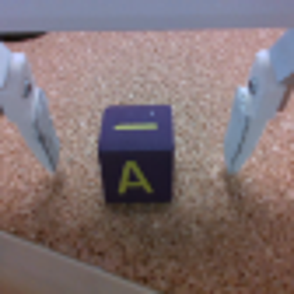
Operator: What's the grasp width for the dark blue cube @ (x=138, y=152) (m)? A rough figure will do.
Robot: about 0.03 m
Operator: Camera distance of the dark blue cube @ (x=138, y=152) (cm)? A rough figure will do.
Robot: about 16 cm
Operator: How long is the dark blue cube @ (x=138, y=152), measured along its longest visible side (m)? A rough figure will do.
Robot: about 0.05 m
